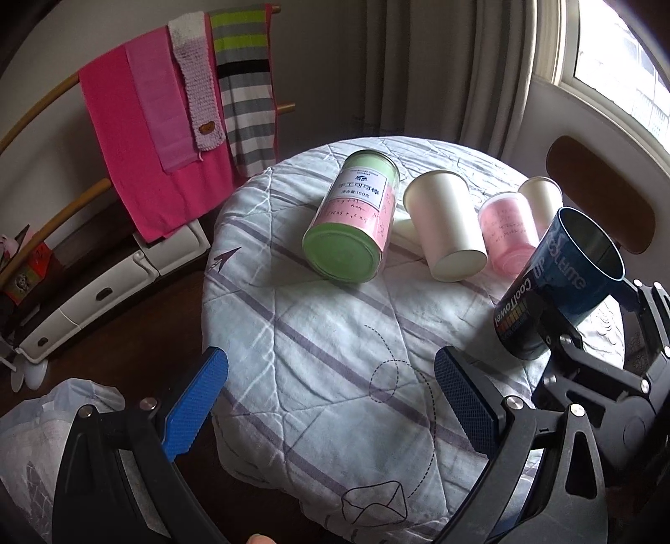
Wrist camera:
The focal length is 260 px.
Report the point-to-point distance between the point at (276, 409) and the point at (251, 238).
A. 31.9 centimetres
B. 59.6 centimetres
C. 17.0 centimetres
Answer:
C.
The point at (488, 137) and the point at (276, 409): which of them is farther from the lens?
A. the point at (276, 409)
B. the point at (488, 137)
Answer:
B.
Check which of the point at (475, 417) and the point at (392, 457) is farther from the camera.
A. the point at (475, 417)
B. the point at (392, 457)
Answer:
B.
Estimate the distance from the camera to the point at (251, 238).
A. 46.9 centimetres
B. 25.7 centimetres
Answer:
B.
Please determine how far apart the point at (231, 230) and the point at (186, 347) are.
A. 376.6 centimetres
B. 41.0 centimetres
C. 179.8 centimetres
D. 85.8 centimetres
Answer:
D.
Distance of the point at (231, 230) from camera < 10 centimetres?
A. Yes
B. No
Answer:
B.
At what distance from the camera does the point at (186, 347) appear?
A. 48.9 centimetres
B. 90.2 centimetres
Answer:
B.
